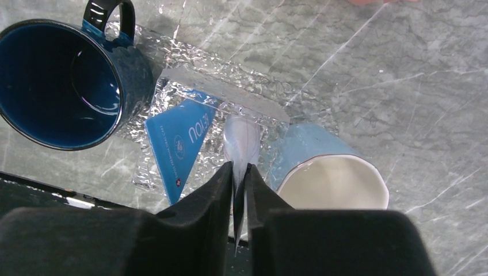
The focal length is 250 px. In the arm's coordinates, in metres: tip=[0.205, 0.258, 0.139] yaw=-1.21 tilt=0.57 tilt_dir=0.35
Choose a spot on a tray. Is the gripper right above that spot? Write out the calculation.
Tray: at (196, 64)
Going straight down, the gripper lands at: (243, 119)
Gap right in the image ≈ -0.046 m
Gap up in the image ≈ 0.058 m
Image right, in the arm's axes = (cos(yaw), sin(yaw)) = (cos(-1.21), sin(-1.21)) = (0.353, -0.936)
Image up, in the arm's axes = (-sin(yaw), cos(yaw)) = (0.936, 0.353)
Move = gap right × image right + gap up × image up = -0.046 × (0.353, -0.936) + 0.058 × (0.936, 0.353) = (0.038, 0.064) m
Goal = tip + move = (0.205, 0.258) + (0.038, 0.064) = (0.243, 0.322) m
Distance to move = √(0.038² + 0.064²) = 0.074 m
Lined up (within 0.02 m)? 0.074 ≥ 0.02, so no
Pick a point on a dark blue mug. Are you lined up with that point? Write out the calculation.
Dark blue mug: at (58, 80)
Going straight down, the gripper lands at: (243, 119)
Gap right in the image ≈ -0.163 m
Gap up in the image ≈ 0.046 m
Image right, in the arm's axes = (cos(yaw), sin(yaw)) = (cos(-1.21), sin(-1.21)) = (0.353, -0.936)
Image up, in the arm's axes = (-sin(yaw), cos(yaw)) = (0.936, 0.353)
Move = gap right × image right + gap up × image up = -0.163 × (0.353, -0.936) + 0.046 × (0.936, 0.353) = (-0.014, 0.169) m
Goal = tip + move = (0.205, 0.258) + (-0.014, 0.169) = (0.191, 0.427) m
Distance to move = √((-0.014)² + 0.169²) = 0.170 m
Lined up (within 0.02 m)? 0.170 ≥ 0.02, so no
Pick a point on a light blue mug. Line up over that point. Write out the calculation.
Light blue mug: at (328, 184)
Going straight down, the gripper lands at: (243, 119)
Gap right in the image ≈ 0.082 m
Gap up in the image ≈ -0.051 m
Image right, in the arm's axes = (cos(yaw), sin(yaw)) = (cos(-1.21), sin(-1.21)) = (0.353, -0.936)
Image up, in the arm's axes = (-sin(yaw), cos(yaw)) = (0.936, 0.353)
Move = gap right × image right + gap up × image up = 0.082 × (0.353, -0.936) + (-0.051) × (0.936, 0.353) = (-0.019, -0.095) m
Goal = tip + move = (0.205, 0.258) + (-0.019, -0.095) = (0.186, 0.163) m
Distance to move = √((-0.019)² + (-0.095)²) = 0.097 m
Lined up before the move (within 0.02 m)? 0.097 ≥ 0.02, so no
